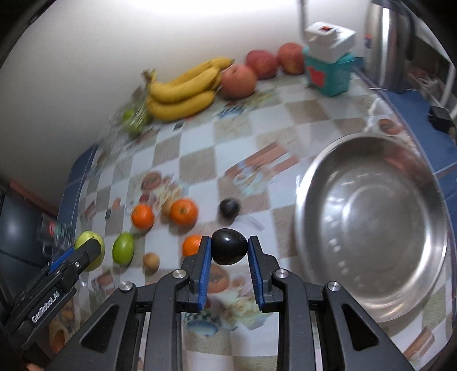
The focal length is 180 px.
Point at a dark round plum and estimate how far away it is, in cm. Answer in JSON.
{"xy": [229, 247], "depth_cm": 11.5}
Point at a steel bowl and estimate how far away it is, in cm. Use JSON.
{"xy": [371, 225], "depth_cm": 15.9}
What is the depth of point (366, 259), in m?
0.147
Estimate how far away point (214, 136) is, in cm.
28.9
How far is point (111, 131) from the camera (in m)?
0.433
